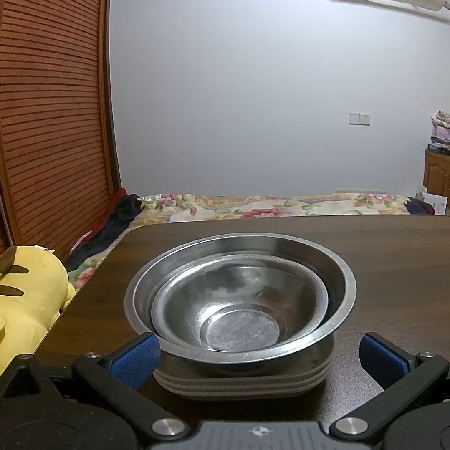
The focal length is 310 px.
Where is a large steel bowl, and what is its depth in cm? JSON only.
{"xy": [163, 270], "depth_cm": 26.3}
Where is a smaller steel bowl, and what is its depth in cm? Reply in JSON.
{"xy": [237, 302], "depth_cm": 26.9}
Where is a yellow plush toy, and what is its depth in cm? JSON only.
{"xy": [3, 317], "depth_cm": 46.0}
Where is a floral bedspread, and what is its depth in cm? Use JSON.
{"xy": [160, 208], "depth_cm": 135.7}
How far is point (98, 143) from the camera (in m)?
1.141
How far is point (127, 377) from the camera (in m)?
0.108
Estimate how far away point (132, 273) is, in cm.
39.9
